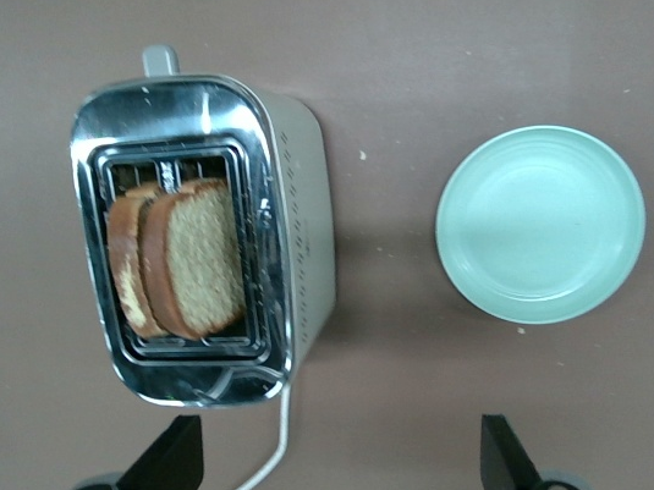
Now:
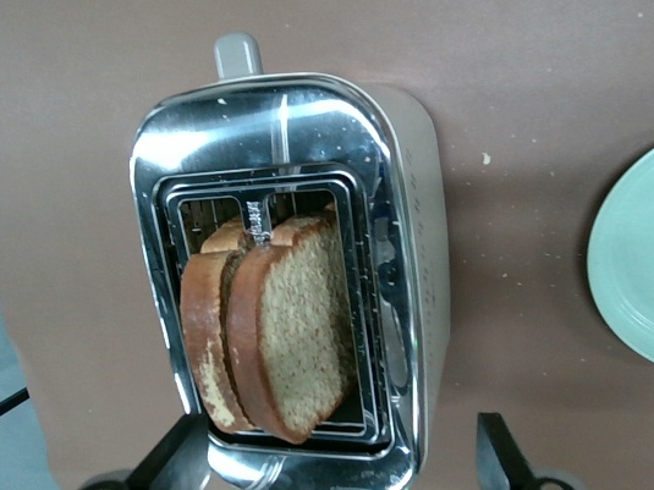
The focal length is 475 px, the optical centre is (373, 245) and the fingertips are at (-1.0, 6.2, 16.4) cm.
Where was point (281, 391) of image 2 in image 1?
[181, 295]
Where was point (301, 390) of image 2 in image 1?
[197, 300]
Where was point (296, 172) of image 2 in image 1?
[199, 143]
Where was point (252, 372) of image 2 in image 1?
[159, 275]
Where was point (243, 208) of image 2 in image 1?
[159, 168]
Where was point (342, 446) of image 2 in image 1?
[232, 355]
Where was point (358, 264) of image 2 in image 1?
[243, 210]
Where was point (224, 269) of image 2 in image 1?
[142, 206]
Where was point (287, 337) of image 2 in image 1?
[187, 257]
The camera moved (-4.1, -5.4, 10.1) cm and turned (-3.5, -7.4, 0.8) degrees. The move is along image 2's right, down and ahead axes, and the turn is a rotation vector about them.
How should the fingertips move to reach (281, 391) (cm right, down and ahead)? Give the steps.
In image 1: (181, 295)
Lens distortion: small
Without the rotation = (181, 295) rotated by (3.5, 7.4, -0.8) degrees = (250, 266)
Shift in y = 266 - 391 = -125 px
Pixels from centre = 266 - 245 = 21 px
Depth = (focal length * move down - pixels from centre * move ahead) / shift = (475 * (-5.4) - 21 * 10.1) / (-125) = (-2565 - 212.1) / (-125) = -2777.1 / (-125) = 22.2 cm
Right of the camera = (x - centre x) * depth / focal length = (281 - 373) * 22.2 / 475 = -4.3 cm
Down from the camera = (y - centre y) * depth / focal length = (391 - 245) * 22.2 / 475 = 6.8 cm
Offset = (right, down, depth) - fingertips = (-4.3, 6.8, 22.2) - (-1.0, 6.2, 16.4) = (-3.3, 0.6, 5.8) cm
Between the fingers? no
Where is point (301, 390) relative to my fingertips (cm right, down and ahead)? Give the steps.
In image 1: (197, 300)
Lens distortion: small
Without the rotation = (197, 300) rotated by (3.5, 7.4, -0.8) degrees = (265, 271)
Shift in y = 271 - 390 = -119 px
Pixels from centre = 271 - 245 = 26 px
Depth = (focal length * move down - pixels from centre * move ahead) / shift = (475 * (-5.4) - 26 * 10.1) / (-119) = (-2565 - 262.6) / (-119) = -2827.6 / (-119) = 23.8 cm
Right of the camera = (x - centre x) * depth / focal length = (301 - 373) * 23.8 / 475 = -3.6 cm
Down from the camera = (y - centre y) * depth / focal length = (390 - 245) * 23.8 / 475 = 7.3 cm
Offset = (right, down, depth) - fingertips = (-3.6, 7.3, 23.8) - (-1.0, 6.2, 16.4) = (-2.6, 1.1, 7.4) cm
Between the fingers? no
